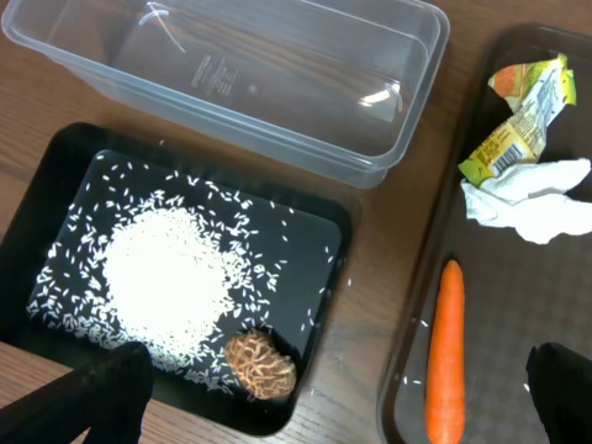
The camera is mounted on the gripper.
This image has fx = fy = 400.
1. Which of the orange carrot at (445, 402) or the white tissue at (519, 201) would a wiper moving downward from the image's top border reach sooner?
the white tissue
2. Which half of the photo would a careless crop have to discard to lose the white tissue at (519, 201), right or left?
right
